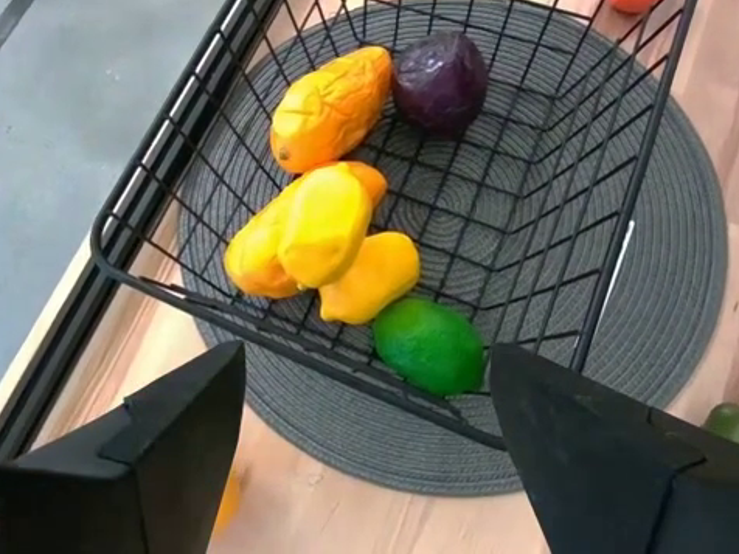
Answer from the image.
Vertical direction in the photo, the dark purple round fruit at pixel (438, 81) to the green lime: down.
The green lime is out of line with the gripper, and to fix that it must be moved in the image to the left.
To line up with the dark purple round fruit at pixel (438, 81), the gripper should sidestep right.
